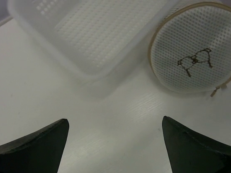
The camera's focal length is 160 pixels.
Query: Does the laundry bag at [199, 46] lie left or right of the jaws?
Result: right
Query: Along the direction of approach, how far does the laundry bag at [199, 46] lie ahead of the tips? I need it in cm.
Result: 16.7 centimeters
